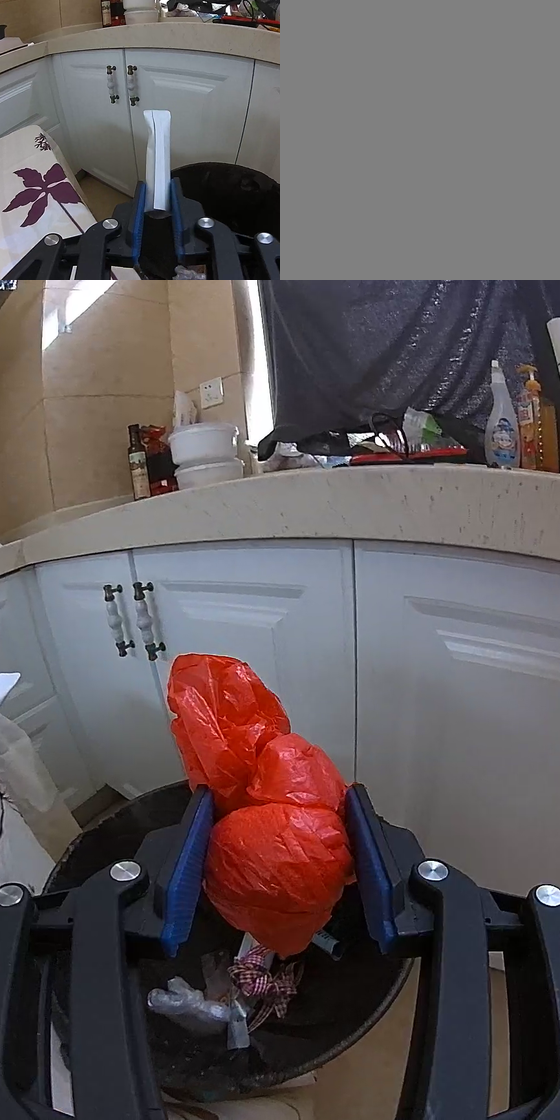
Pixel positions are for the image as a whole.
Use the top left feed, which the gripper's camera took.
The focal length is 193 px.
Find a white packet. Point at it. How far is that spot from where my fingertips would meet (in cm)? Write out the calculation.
Where the fingertips would meet: at (157, 189), depth ≈ 13.1 cm
White packet: at (157, 160), depth ≈ 12.9 cm
Ahead = object depth - fingertip depth = 12.9 - 13.1 = -0.2 cm
Right of the fingertips ≈ 0.0 cm
Down from the fingertips ≈ -2.0 cm
Distance = sqrt(ahead^2 + right^2 + down^2) = sqrt((-0.2)^2 + 0.0^2 + (-2.0)^2) = 2.0 cm
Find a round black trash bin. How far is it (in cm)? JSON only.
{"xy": [275, 197], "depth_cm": 28.8}
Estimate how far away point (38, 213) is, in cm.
18.2
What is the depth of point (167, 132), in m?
0.147
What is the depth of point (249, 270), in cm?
6.1
